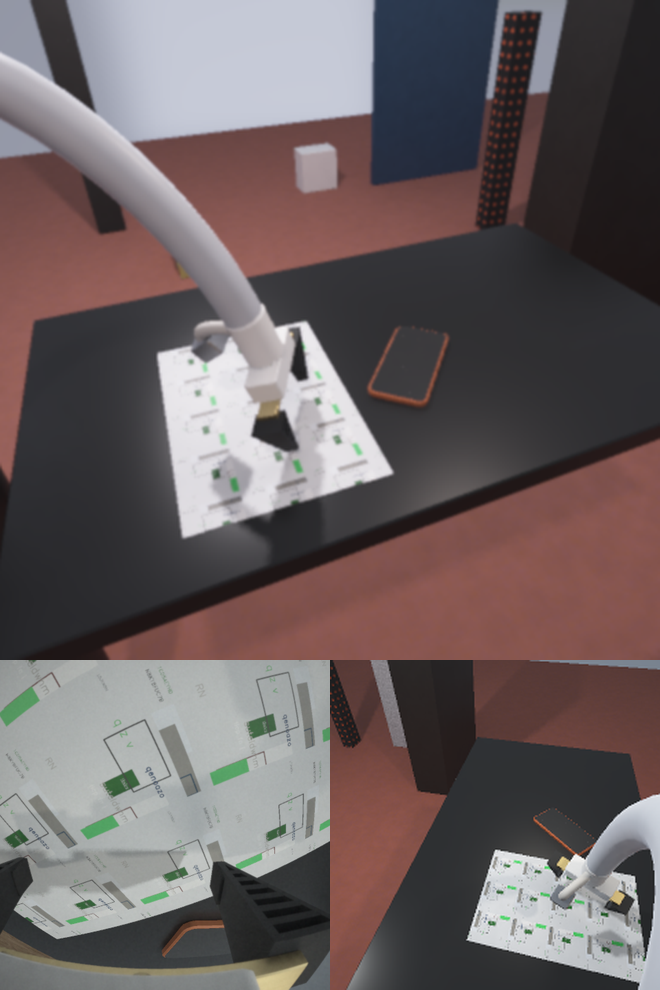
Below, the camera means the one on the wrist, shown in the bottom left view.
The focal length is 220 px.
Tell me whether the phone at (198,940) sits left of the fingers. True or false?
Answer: False.
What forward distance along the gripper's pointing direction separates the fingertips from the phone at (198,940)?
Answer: ~4.1 cm.
